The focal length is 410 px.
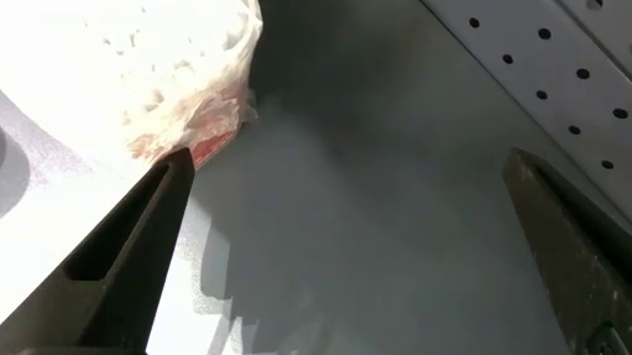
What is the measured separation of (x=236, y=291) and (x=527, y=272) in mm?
145

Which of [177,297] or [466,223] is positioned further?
[466,223]

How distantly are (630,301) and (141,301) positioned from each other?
9.7 cm

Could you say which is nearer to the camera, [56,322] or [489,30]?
[56,322]

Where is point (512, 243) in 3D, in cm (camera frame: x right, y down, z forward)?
(10.0, 3.4, 20.7)

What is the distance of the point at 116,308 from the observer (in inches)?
3.11

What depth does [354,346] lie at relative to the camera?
0.583 ft

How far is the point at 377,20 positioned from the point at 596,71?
0.105 m

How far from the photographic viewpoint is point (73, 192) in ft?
0.544

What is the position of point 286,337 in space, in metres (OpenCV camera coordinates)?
(-0.013, 0.068, 0.172)

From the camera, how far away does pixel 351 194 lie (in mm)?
192

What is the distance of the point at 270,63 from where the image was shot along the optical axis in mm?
195

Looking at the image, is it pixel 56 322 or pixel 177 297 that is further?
pixel 177 297

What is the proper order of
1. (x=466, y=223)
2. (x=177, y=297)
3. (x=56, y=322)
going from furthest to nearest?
(x=466, y=223)
(x=177, y=297)
(x=56, y=322)

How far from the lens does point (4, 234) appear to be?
15.7 centimetres

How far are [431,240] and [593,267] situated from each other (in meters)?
0.115

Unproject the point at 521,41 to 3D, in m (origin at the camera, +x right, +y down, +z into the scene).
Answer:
(0.100, -0.066, 0.198)

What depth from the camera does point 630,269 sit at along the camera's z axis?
0.081m

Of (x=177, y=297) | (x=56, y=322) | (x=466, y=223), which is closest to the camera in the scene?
(x=56, y=322)

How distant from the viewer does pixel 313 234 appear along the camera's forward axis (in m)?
0.184

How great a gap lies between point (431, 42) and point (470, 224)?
9.9cm

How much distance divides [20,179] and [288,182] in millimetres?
109

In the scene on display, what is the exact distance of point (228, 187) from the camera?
179mm
